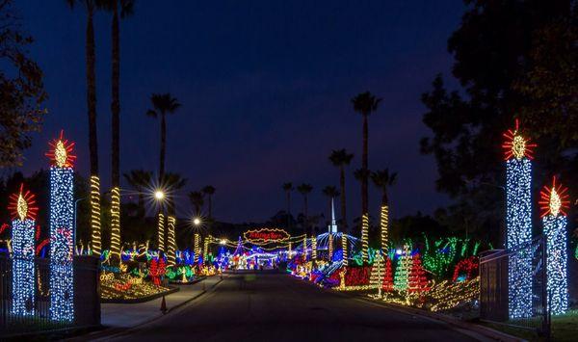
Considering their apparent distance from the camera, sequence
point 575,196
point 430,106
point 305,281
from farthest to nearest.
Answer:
point 305,281
point 430,106
point 575,196

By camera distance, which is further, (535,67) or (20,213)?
(20,213)

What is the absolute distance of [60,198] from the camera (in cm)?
2667

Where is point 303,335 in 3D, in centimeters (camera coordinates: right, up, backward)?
(40, -437, -1948)

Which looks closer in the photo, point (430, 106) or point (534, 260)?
point (534, 260)

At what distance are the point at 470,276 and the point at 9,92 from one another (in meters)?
30.7

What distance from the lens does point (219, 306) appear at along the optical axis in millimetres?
33938

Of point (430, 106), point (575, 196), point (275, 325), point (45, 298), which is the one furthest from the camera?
point (430, 106)

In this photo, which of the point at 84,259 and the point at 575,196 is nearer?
the point at 84,259

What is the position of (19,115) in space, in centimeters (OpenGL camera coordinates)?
(-457, 95, -1248)

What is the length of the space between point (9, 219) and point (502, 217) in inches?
1421

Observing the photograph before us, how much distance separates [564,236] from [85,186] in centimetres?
5320

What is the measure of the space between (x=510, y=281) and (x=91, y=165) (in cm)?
2074

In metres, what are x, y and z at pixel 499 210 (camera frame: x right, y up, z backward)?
(12.50, -2.35, -43.66)

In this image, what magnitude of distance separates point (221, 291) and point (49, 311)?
32.0 metres

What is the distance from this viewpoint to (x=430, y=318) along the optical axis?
27.6 meters

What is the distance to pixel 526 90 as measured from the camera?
14008 mm

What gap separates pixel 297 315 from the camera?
90.8ft

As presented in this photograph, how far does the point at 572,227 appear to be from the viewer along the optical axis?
3641cm

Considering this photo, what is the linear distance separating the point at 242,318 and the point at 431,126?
21846 mm

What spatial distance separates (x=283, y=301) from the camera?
3838 cm

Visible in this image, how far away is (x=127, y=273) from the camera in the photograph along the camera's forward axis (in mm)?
43875

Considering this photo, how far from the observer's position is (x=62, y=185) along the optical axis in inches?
1049
